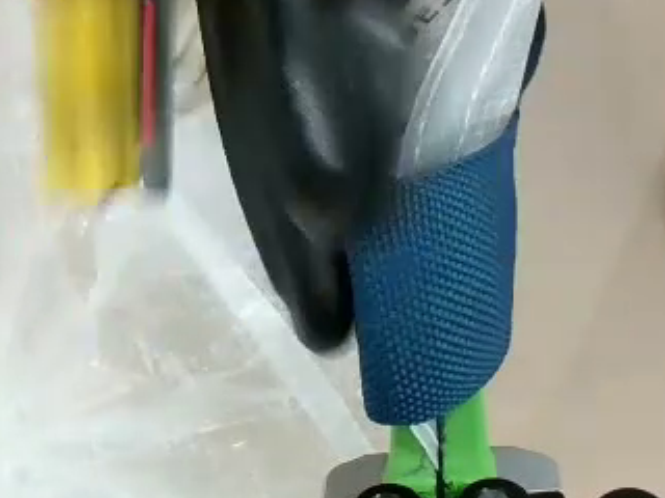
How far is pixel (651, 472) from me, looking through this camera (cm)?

34.5 centimetres

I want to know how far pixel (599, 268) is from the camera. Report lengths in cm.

32.6 centimetres

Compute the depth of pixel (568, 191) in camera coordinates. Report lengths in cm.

32.1 centimetres

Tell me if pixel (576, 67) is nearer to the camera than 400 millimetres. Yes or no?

yes

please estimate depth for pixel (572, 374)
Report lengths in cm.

33.5 centimetres

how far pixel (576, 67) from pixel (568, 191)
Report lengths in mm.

55 millimetres

